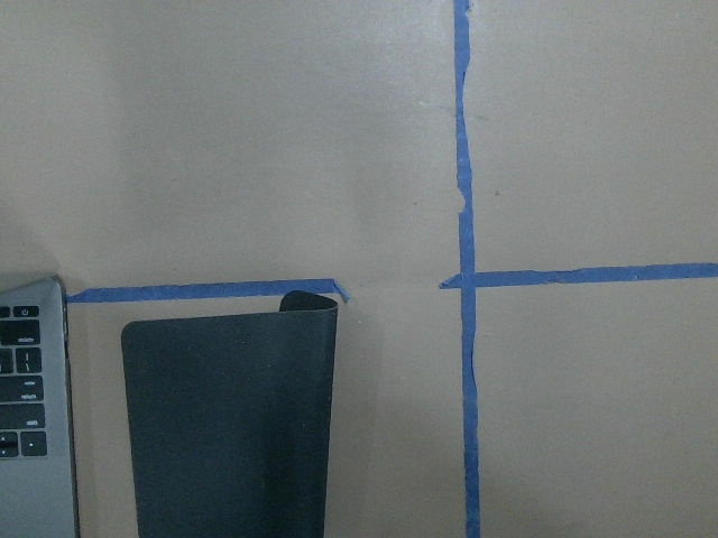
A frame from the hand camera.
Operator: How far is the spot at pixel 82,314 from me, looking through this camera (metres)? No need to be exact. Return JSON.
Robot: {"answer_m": 0.35}
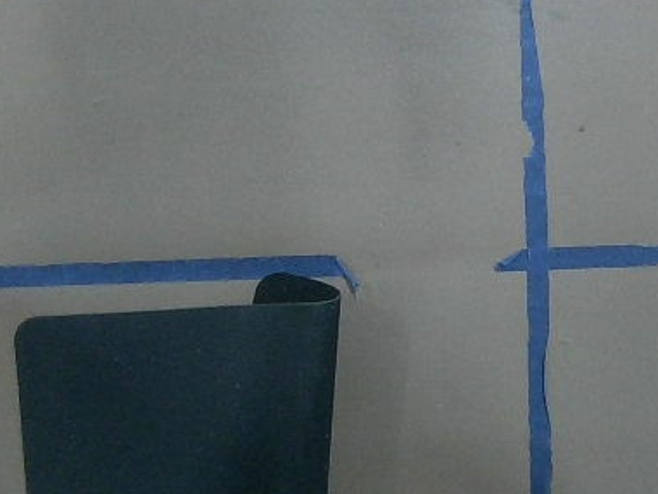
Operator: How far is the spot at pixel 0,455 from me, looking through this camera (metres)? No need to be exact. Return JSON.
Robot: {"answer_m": 0.38}
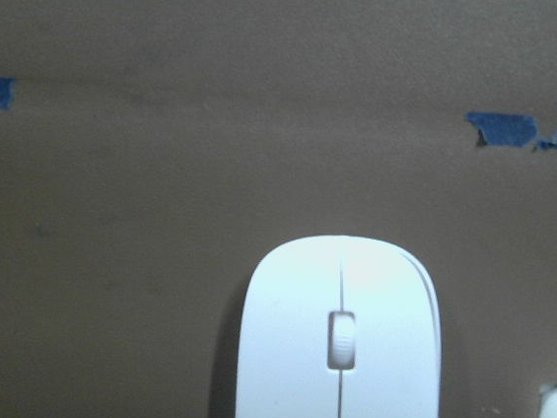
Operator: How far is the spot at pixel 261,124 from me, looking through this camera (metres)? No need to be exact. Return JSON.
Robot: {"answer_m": 0.14}
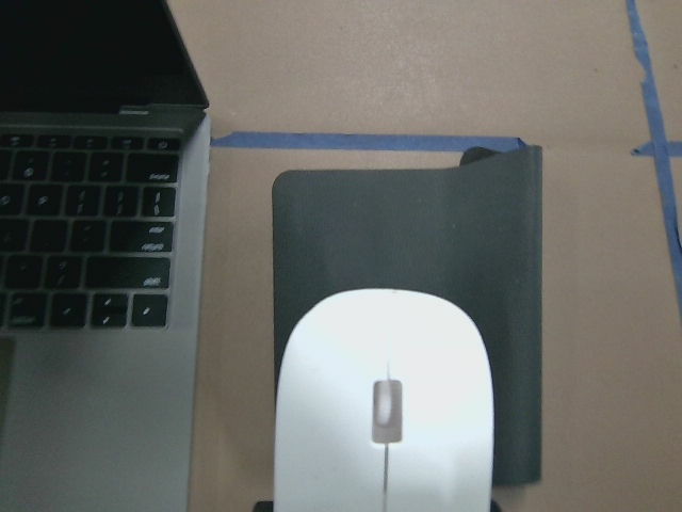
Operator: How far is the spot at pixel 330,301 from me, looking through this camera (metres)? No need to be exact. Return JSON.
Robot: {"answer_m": 0.13}
